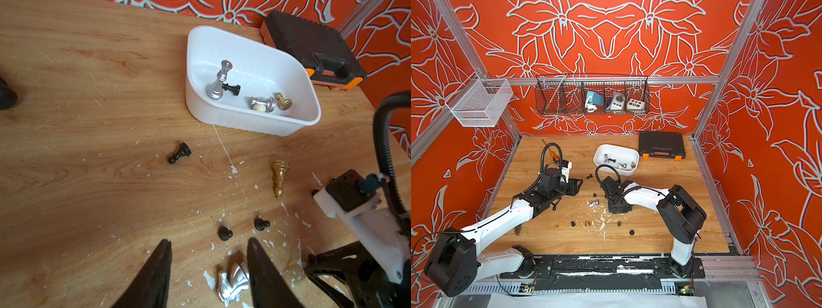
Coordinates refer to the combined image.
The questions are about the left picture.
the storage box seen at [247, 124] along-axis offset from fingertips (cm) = 21
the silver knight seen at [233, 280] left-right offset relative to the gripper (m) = 0.03 right
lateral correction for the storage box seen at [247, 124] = right
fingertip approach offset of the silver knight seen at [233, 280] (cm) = 5
